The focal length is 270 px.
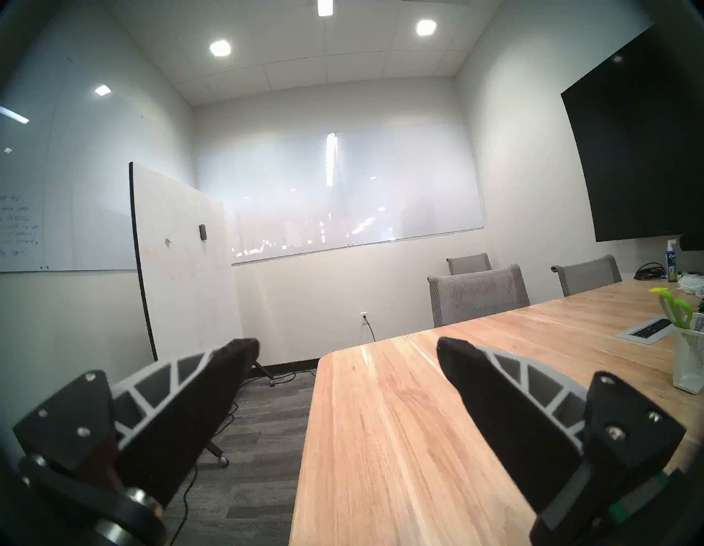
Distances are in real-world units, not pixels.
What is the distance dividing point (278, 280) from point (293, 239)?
44.9 cm

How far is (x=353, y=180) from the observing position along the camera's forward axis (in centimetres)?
274.6

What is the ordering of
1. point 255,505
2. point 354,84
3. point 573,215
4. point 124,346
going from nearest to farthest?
point 255,505, point 124,346, point 573,215, point 354,84

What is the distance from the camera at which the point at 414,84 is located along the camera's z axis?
9.147ft

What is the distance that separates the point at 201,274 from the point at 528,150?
2.751 metres

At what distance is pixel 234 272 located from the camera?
105.81 inches

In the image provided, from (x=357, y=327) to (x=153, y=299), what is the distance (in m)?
1.840

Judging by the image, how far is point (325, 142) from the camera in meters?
2.735

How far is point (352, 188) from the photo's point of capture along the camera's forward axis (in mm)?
2745

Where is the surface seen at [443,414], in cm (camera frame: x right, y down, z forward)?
(16.5, 25.3, 45.0)

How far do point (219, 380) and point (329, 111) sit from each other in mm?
3185

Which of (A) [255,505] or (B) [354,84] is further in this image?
(B) [354,84]

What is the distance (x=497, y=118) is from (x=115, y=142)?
306.4 centimetres

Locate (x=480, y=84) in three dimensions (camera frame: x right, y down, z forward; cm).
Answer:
(127.9, -184.0, 236.2)

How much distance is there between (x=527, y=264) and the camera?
7.358 feet

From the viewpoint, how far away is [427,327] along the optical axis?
2.765m

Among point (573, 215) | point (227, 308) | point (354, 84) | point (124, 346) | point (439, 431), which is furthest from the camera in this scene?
point (354, 84)

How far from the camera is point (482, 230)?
2.808 meters

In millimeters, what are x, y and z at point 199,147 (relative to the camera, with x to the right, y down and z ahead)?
(-1627, -1334, 2666)

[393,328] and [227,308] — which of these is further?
[393,328]

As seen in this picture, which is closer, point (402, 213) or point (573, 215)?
point (573, 215)

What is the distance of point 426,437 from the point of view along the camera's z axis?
0.396m

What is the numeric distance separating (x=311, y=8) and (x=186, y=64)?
1226mm
